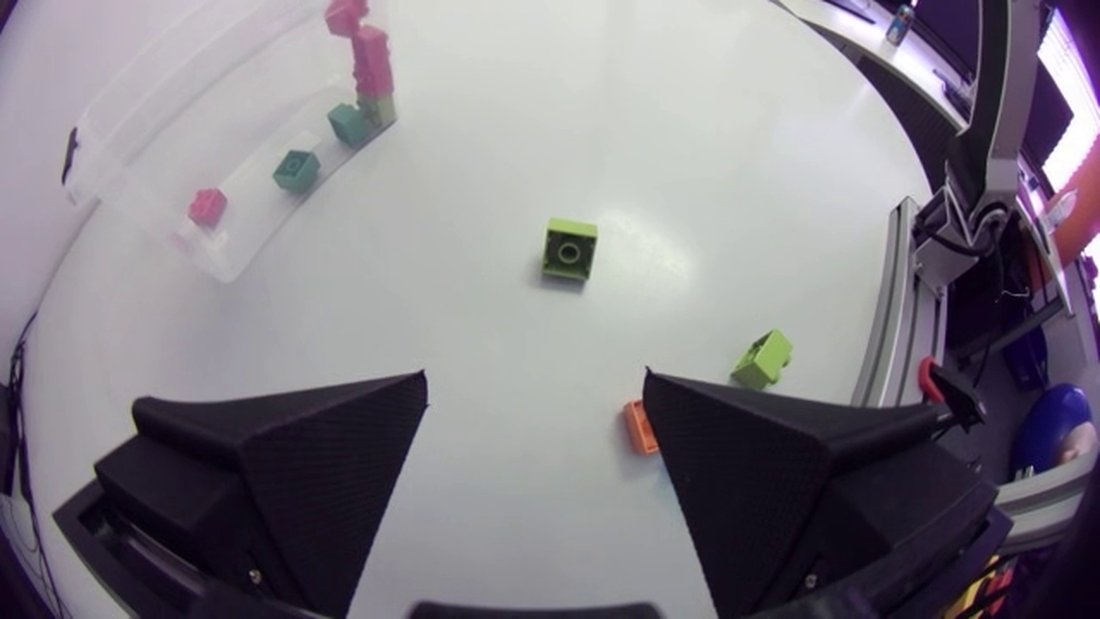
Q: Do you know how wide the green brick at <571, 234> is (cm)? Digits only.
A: 3.2
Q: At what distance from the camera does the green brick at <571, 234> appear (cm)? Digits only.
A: 24.2
